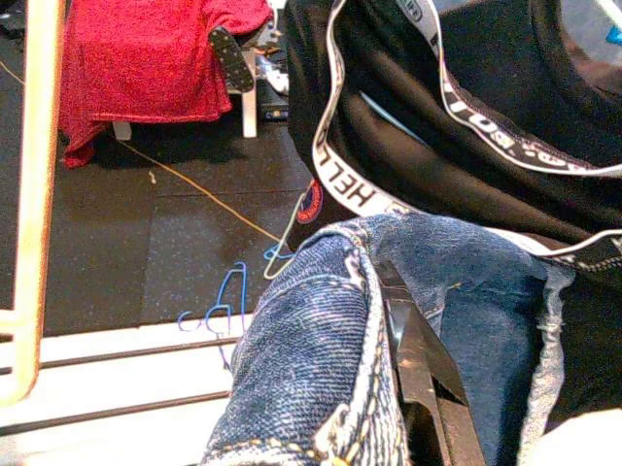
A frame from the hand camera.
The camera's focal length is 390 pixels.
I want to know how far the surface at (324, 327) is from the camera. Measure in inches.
around 2.7 in
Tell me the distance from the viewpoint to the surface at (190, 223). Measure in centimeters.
around 109.1 cm
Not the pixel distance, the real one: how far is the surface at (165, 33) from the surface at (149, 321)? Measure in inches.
around 29.2 in
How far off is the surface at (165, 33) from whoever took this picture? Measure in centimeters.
around 103.4 cm
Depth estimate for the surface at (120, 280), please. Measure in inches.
around 37.4 in
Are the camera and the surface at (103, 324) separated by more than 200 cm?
nope
